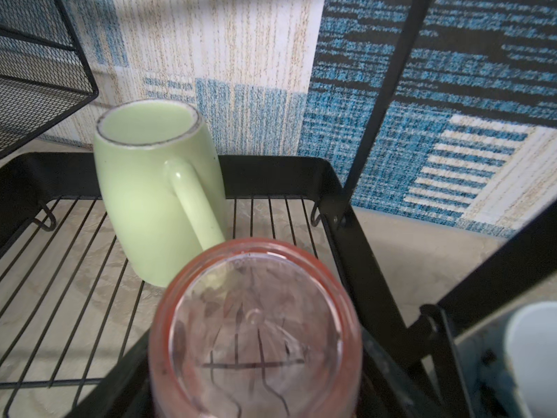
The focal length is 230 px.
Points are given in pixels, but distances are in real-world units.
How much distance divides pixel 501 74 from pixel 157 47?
13.01 inches

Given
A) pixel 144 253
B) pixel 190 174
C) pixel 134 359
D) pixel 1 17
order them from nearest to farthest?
pixel 134 359 → pixel 190 174 → pixel 144 253 → pixel 1 17

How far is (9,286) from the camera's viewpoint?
168 mm

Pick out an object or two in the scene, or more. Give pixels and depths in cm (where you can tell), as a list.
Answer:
- pale green mug (146, 203): 12.2 cm
- translucent pink tumbler (256, 325)

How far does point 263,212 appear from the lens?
24.9 centimetres

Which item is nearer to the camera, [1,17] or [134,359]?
[134,359]

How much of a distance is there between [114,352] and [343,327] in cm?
16.8

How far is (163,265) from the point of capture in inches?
6.12

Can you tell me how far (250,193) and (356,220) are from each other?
4.18 inches

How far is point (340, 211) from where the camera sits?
0.201m

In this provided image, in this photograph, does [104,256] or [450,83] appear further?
[450,83]

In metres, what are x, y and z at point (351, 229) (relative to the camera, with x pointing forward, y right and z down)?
(0.190, 0.055, 0.015)

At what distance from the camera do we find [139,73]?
26.3 centimetres

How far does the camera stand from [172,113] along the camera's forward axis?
0.443ft

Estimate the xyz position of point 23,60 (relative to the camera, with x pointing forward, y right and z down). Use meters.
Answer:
(0.251, -0.311, -0.169)

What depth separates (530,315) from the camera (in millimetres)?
109

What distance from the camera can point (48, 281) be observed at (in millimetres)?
172

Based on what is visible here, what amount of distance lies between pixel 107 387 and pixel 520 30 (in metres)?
0.327
